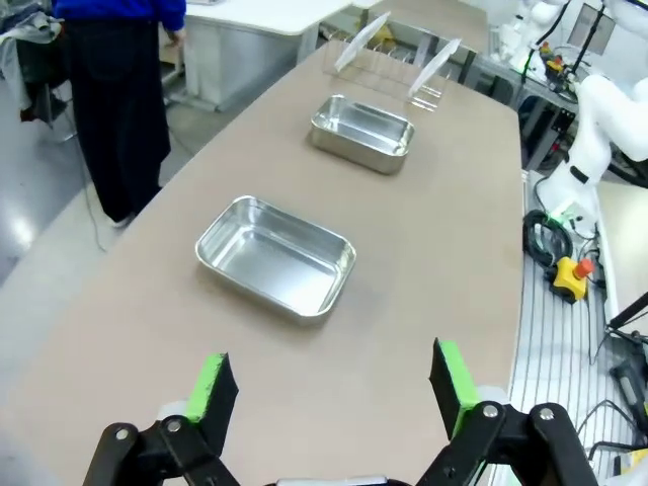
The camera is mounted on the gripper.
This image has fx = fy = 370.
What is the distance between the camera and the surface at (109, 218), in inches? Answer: 61.9 inches
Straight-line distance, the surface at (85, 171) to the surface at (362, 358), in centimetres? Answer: 196.5 centimetres
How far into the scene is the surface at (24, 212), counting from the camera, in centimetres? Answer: 150.5 centimetres
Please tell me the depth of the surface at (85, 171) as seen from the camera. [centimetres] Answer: 172.0 centimetres
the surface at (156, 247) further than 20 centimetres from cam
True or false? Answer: true
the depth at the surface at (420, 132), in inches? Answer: 29.8 inches
